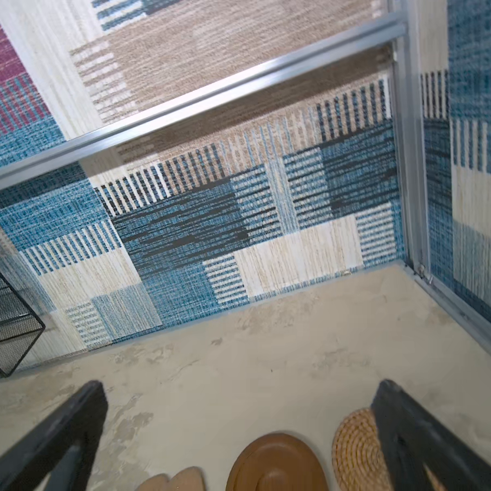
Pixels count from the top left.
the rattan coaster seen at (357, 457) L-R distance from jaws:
Right by 12.7 centimeters
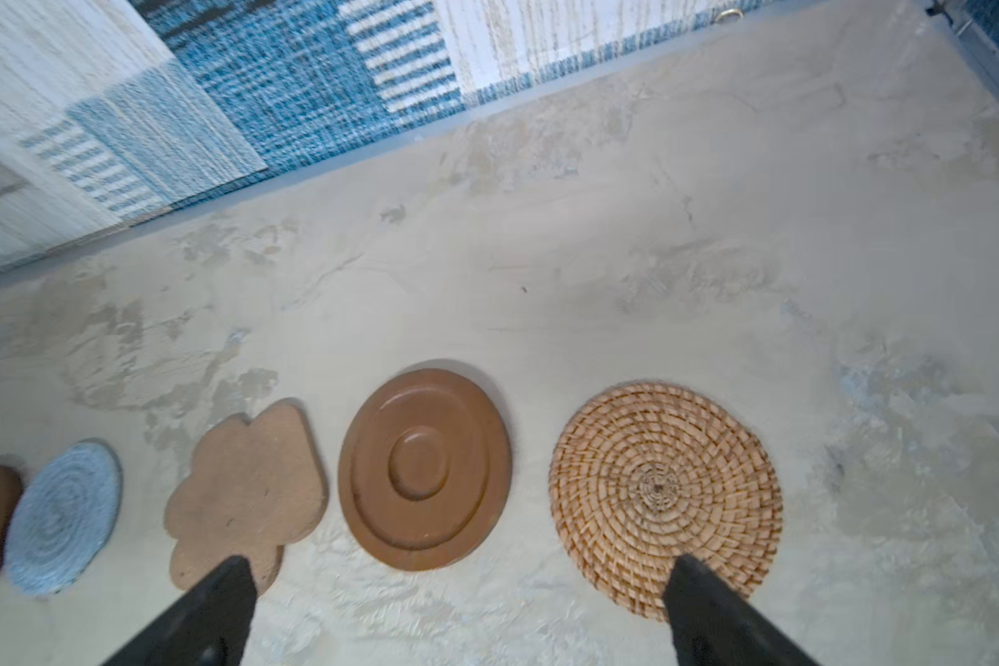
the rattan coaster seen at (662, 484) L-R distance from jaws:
Right by 10.5 centimeters
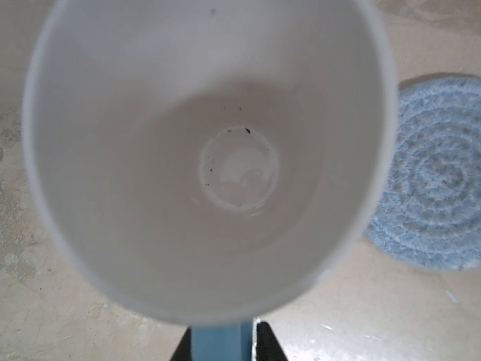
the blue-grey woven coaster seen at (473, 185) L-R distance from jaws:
Right by 14.1 centimeters
